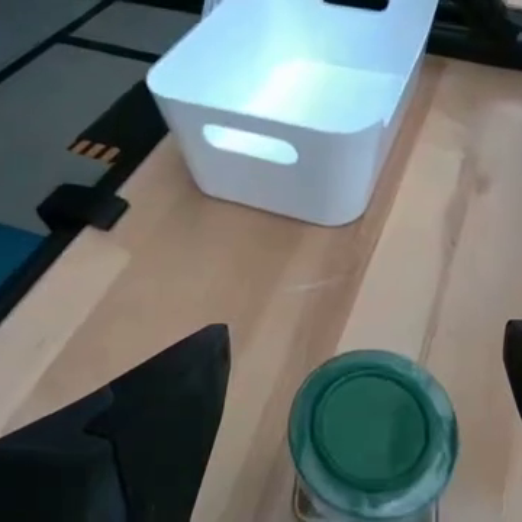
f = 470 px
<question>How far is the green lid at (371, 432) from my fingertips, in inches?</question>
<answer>Roughly 1.0in.</answer>
